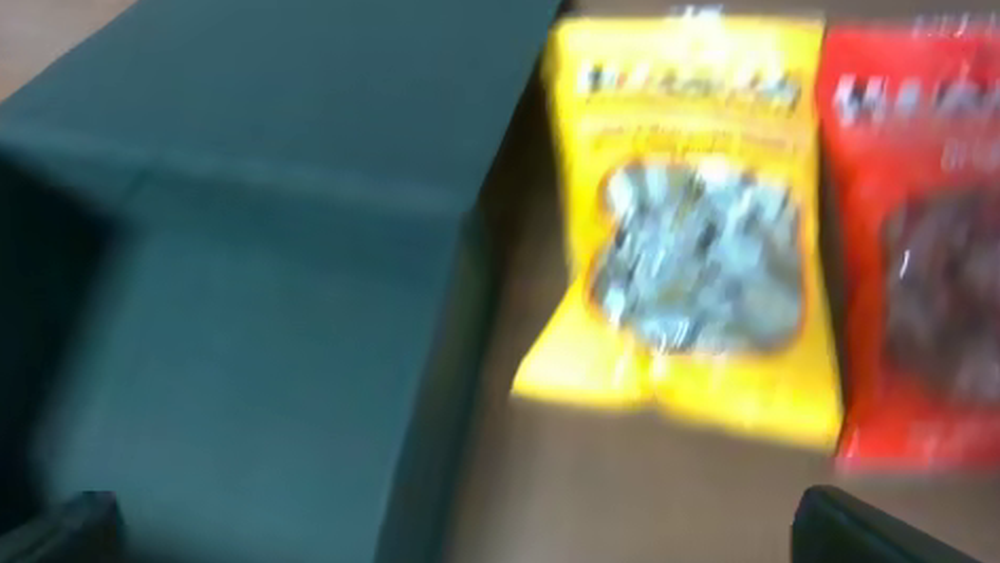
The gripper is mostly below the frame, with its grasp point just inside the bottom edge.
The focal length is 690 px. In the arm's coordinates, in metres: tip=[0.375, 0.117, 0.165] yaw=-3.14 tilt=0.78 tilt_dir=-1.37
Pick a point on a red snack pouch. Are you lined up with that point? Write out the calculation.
Red snack pouch: pixel (992, 252)
Going straight down, the gripper lands at: (540, 537)
Error right in the picture ≈ 0.157 m
Error up in the picture ≈ 0.092 m
Picture right, in the arm's axes = (cos(yaw), sin(yaw)) = (cos(-3.14), sin(-3.14)) = (-1.000, -0.002)
Picture up, in the arm's axes = (-sin(yaw), cos(yaw)) = (0.002, -1.000)
Move = error right × picture right + error up × picture up = 0.157 × (-1.000, -0.002) + 0.092 × (0.002, -1.000) = (-0.157, -0.092) m
Goal = tip + move = (0.375, 0.117) + (-0.157, -0.092) = (0.218, 0.025) m
Length of the move = √((-0.157)² + (-0.092)²) = 0.182 m
Lined up (within 0.02 m)? 0.182 ≥ 0.02, so no
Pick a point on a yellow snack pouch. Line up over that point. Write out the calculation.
Yellow snack pouch: pixel (690, 233)
Going straight down, the gripper lands at: (540, 537)
Error right in the picture ≈ 0.061 m
Error up in the picture ≈ 0.106 m
Picture right, in the arm's axes = (cos(yaw), sin(yaw)) = (cos(-3.14), sin(-3.14)) = (-1.000, -0.002)
Picture up, in the arm's axes = (-sin(yaw), cos(yaw)) = (0.002, -1.000)
Move = error right × picture right + error up × picture up = 0.061 × (-1.000, -0.002) + 0.106 × (0.002, -1.000) = (-0.061, -0.106) m
Goal = tip + move = (0.375, 0.117) + (-0.061, -0.106) = (0.314, 0.011) m
Length of the move = √((-0.061)² + (-0.106)²) = 0.122 m
Lined up before the move (within 0.02 m)? 0.122 ≥ 0.02, so no
